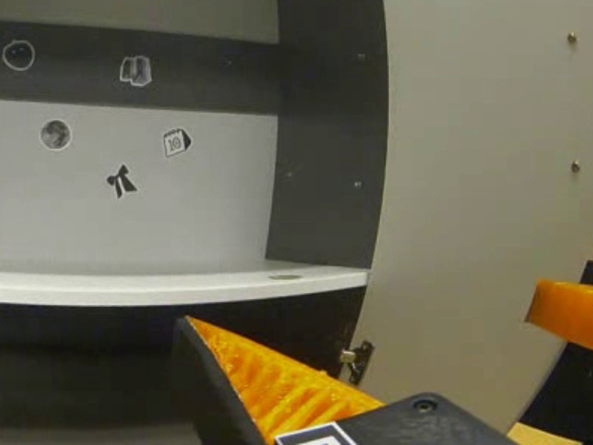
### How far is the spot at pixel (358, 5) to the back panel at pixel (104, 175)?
Around 39.0 centimetres

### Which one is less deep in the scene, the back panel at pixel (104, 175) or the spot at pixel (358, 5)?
The spot at pixel (358, 5)

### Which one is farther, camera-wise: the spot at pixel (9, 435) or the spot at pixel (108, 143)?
The spot at pixel (108, 143)

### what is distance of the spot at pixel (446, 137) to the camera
Around 39.7 centimetres

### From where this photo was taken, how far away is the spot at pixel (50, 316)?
Around 55.0 centimetres

